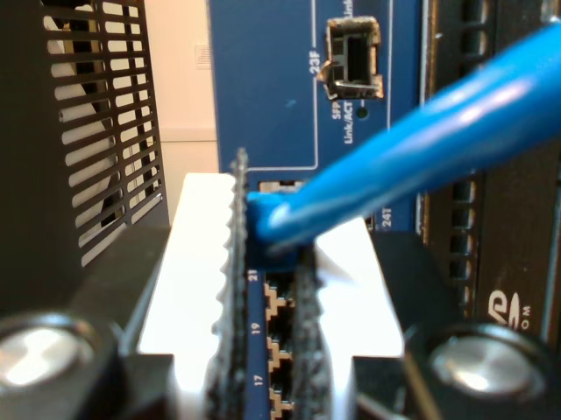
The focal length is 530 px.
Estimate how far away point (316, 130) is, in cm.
11.7
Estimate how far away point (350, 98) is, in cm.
11.4
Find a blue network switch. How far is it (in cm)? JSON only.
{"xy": [275, 111], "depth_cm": 11.7}
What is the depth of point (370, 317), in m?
0.07
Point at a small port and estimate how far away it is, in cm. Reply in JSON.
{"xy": [349, 76], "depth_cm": 11.2}
